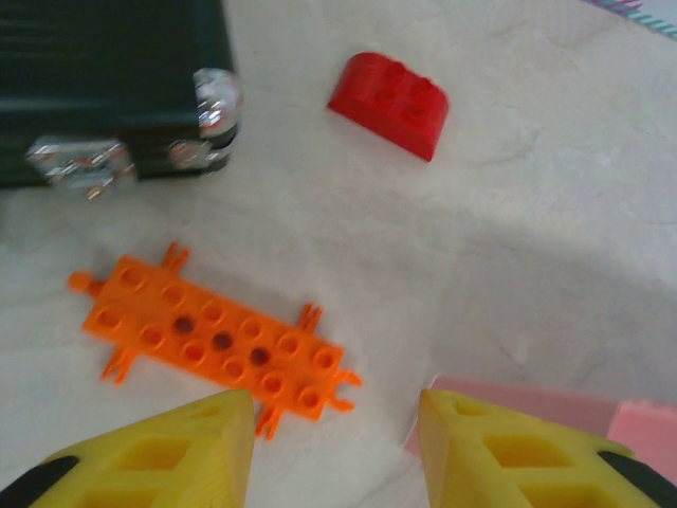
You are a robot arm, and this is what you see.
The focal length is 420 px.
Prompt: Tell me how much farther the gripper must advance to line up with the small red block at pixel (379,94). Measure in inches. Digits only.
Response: 6.0

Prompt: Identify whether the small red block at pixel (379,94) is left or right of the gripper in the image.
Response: right

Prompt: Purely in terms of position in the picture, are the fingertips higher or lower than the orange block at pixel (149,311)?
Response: lower

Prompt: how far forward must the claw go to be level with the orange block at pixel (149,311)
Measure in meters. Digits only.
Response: 0.062

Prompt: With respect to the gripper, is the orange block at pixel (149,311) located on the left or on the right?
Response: left

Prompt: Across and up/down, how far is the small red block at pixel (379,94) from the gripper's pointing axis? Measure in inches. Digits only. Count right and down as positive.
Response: (0.9, -2.1)

